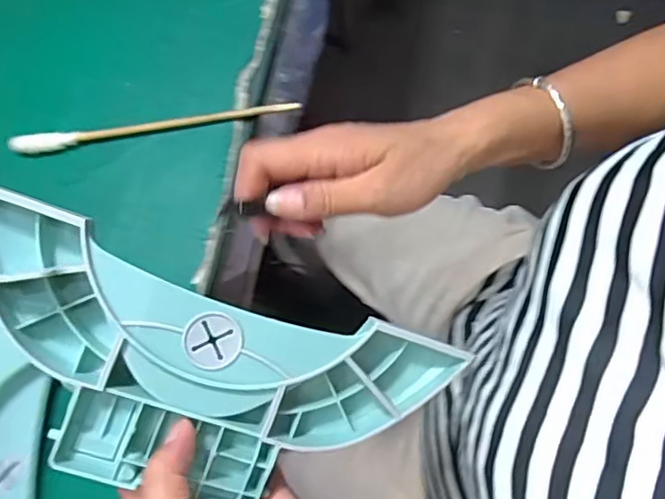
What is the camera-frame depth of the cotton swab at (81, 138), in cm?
45.7
